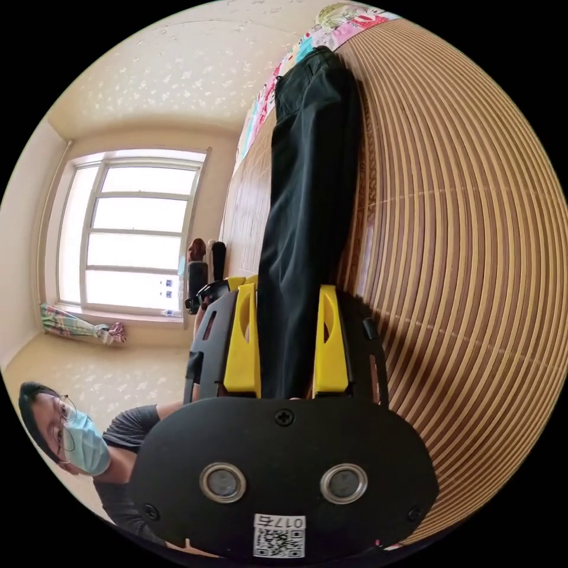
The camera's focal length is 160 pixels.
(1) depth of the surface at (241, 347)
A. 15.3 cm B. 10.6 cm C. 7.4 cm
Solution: C
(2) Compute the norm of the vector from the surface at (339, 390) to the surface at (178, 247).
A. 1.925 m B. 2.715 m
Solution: A
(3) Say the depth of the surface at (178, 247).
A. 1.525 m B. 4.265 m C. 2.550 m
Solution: A
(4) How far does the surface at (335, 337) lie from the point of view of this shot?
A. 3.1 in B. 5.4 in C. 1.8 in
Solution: A
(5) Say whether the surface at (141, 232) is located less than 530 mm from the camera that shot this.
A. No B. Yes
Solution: A
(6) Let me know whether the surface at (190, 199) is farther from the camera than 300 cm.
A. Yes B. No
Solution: B
